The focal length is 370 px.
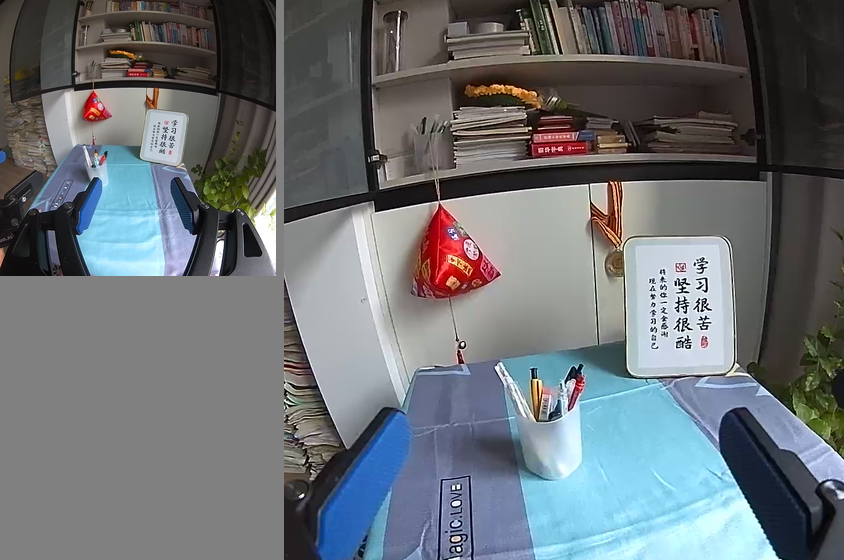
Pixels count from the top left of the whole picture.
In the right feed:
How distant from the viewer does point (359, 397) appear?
2.726 feet

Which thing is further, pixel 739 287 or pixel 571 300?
pixel 739 287

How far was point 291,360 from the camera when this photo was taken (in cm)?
86.5

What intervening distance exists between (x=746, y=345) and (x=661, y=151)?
0.650 metres

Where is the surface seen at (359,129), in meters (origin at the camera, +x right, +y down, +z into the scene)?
(-0.465, -0.351, 0.705)

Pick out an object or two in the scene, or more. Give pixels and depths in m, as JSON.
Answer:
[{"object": "worktop", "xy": [628, 544], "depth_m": 0.296}]

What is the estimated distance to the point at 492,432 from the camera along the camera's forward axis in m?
0.488

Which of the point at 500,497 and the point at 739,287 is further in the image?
the point at 739,287

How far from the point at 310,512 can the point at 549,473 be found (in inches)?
15.00

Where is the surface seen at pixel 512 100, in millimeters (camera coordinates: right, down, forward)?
(-132, -463, 865)

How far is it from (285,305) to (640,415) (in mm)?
928

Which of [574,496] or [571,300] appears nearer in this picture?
[574,496]

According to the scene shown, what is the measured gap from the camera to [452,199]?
80.8 cm

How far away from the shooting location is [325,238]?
2.337 ft

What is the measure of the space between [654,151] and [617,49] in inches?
12.80

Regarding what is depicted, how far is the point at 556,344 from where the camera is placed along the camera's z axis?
3.085ft

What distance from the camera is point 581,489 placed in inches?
14.92

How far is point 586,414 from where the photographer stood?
0.517 metres
